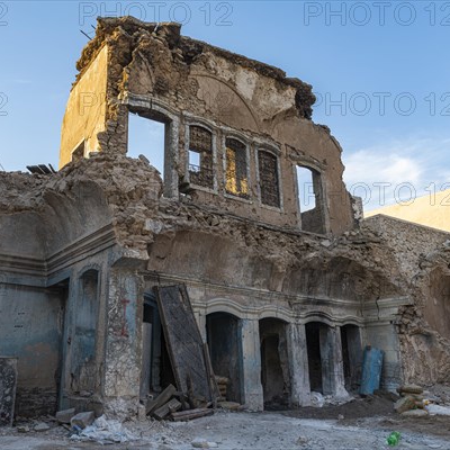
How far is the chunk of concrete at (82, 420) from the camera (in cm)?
714.1
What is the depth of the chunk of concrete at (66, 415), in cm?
768.6
